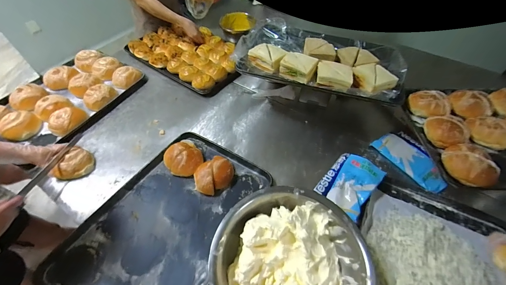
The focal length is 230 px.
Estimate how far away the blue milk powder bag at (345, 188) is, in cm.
74.6
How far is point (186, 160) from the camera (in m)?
0.80
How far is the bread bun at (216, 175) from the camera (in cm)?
77.9
